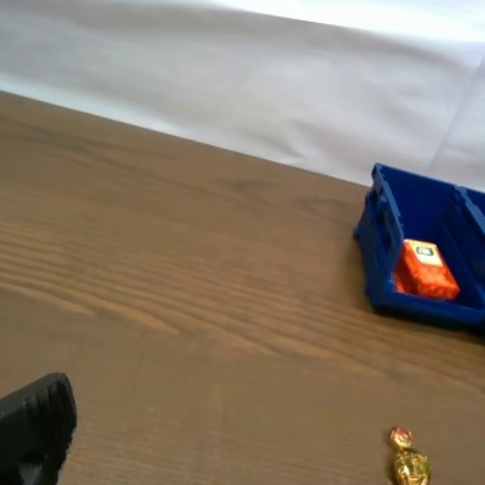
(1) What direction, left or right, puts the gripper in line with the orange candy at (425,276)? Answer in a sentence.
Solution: Relative to my fingers, the orange candy at (425,276) is on my right.
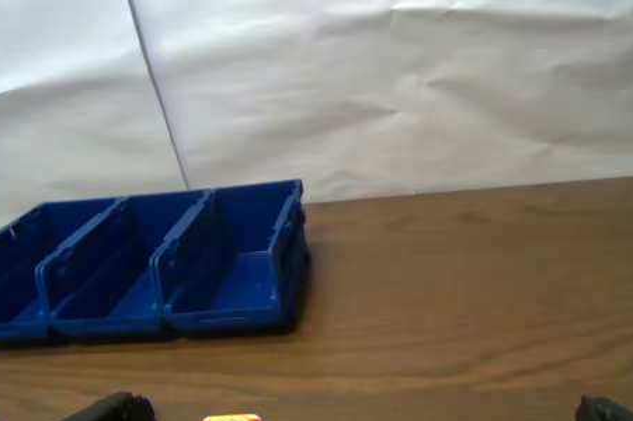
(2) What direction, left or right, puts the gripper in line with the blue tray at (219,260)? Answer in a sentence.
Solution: Relative to my fingers, the blue tray at (219,260) is on my left.
